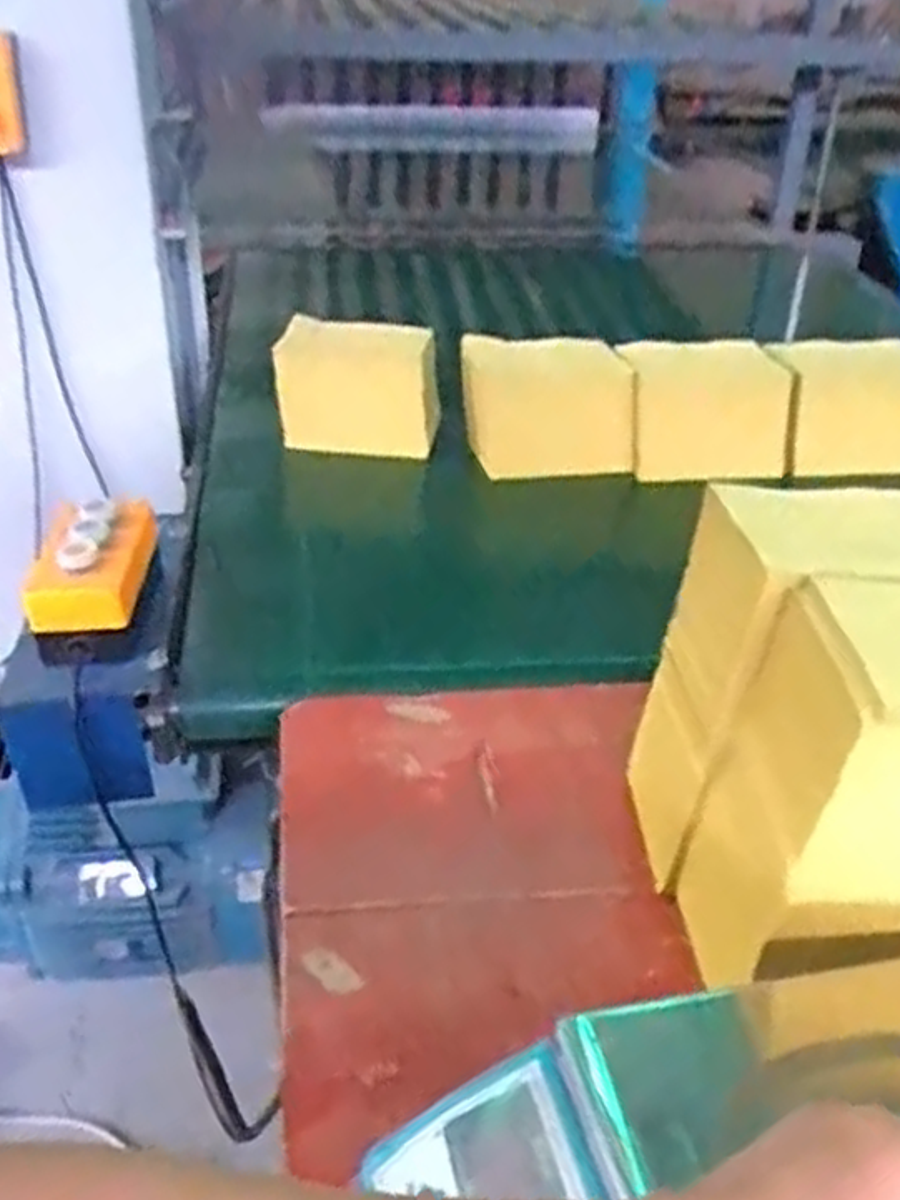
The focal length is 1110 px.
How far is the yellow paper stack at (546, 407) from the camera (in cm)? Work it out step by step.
Opposite edges: (462, 405), (634, 405)
Actual size ≈ 18.4 cm
Size in the image = 634 - 462 = 172 px
Distance = focal length × actual size / size in the image = 1110 × 18.4 / 172 = 118.7 cm
